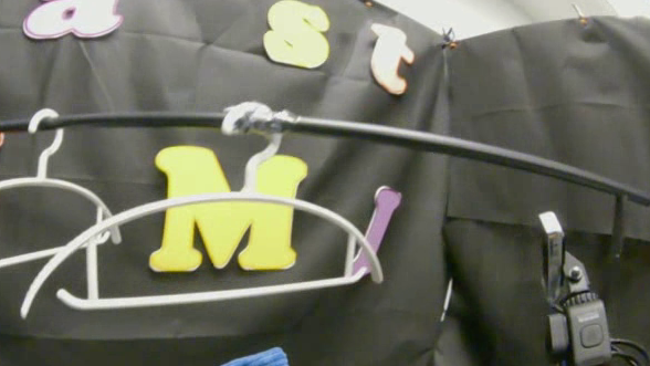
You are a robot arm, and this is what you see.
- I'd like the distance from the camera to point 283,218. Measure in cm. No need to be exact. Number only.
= 76
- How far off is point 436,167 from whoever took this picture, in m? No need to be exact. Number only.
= 1.05
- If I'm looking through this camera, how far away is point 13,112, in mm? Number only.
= 442
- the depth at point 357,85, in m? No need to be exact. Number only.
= 0.91
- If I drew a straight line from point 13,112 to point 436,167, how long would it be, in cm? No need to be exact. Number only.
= 107
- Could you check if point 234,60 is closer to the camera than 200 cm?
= Yes
